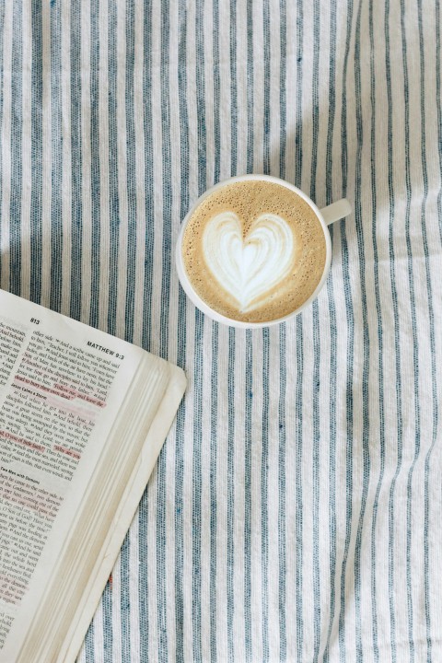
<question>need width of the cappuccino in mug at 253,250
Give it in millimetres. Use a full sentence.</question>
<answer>The width of the cappuccino in mug at 253,250 is 79 mm.</answer>
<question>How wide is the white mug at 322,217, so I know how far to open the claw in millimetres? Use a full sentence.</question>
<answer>The white mug at 322,217 measures 103 mm across.</answer>
